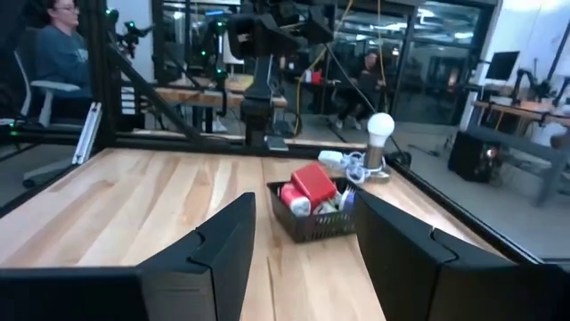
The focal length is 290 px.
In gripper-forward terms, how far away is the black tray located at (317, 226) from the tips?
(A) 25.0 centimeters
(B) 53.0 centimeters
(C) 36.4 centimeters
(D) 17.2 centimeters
A
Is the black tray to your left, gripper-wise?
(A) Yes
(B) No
B
